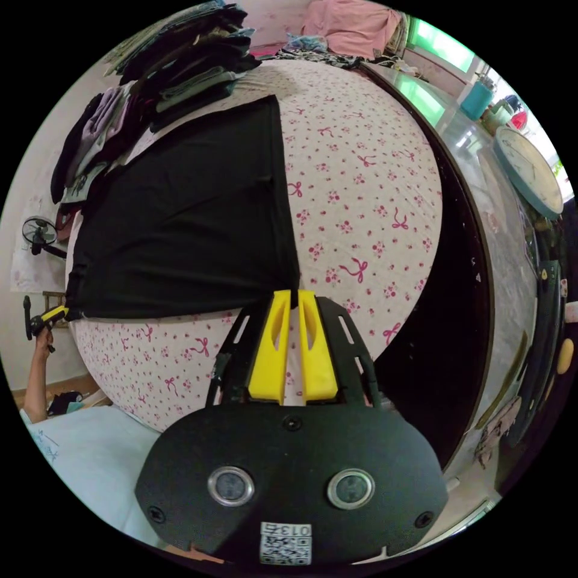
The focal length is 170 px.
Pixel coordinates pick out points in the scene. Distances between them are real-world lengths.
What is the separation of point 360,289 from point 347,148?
8.00 inches

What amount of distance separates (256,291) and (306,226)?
0.092 m

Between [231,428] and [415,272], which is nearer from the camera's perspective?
[231,428]

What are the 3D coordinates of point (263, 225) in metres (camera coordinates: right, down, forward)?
(-0.030, -0.077, 0.183)

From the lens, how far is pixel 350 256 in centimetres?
17.4

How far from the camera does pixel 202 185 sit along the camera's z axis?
198 millimetres

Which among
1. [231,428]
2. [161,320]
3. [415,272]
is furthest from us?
[161,320]

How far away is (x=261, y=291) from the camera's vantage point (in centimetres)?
18.1

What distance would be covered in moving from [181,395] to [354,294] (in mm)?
269

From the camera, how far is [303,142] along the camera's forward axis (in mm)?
187

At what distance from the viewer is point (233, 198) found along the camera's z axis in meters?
0.190

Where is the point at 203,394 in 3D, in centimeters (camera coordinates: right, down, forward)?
(-11.5, 13.5, 18.4)

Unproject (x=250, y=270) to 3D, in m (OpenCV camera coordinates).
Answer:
(-0.044, -0.025, 0.182)

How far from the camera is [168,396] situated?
0.620ft

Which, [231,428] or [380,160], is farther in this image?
[380,160]

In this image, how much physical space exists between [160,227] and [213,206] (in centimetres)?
9.9

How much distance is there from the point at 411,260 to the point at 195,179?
321mm

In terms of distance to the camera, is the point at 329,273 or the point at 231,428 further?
the point at 329,273

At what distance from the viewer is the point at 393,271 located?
168mm

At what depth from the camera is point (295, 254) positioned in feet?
0.587

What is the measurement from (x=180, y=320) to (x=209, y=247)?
0.100 meters

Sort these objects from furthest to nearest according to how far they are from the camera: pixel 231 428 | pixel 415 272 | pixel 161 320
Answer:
pixel 161 320 → pixel 415 272 → pixel 231 428

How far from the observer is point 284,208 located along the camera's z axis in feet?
0.598
